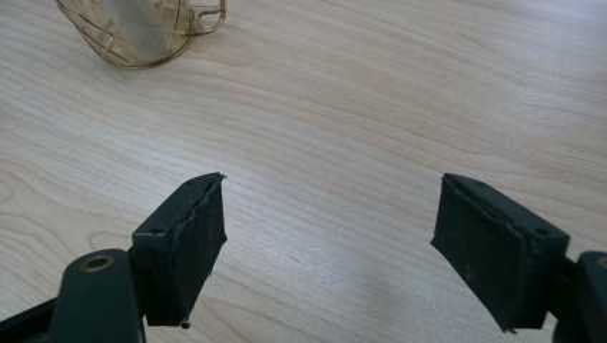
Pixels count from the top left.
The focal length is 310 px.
Estimate the camera's range to the spot at (271,107). (Unit: centimeters) Digits only. -> 18.8
Find the distance between the spot at (206,315) and the spot at (362,163). (Unit: centimeters) Digits only. -> 10.5
Camera-to-spot at (228,253) range (centimeters)? Digits only. -> 14.7
